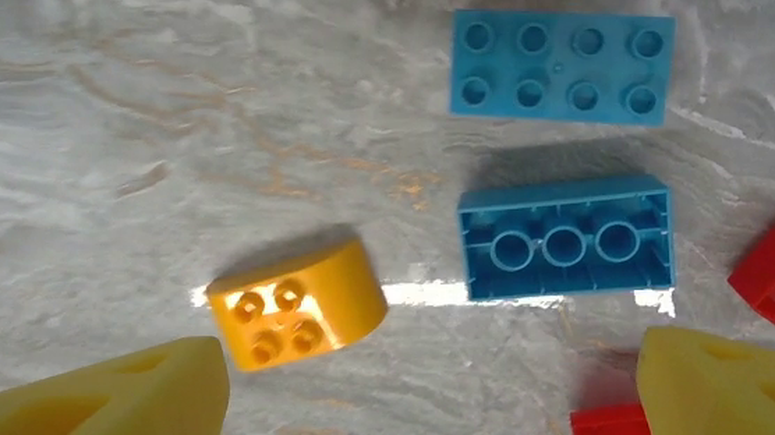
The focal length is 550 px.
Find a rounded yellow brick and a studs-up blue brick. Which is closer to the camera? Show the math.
Rounded yellow brick: at (300, 306), depth ≈ 18.7 cm
Studs-up blue brick: at (559, 67), depth ≈ 15.9 cm
Depths: 15.9 < 18.7
Answer: studs-up blue brick
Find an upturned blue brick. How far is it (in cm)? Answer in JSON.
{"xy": [568, 239], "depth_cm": 17.3}
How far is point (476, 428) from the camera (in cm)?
20.9
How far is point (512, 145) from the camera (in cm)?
18.5
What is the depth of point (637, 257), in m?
0.172
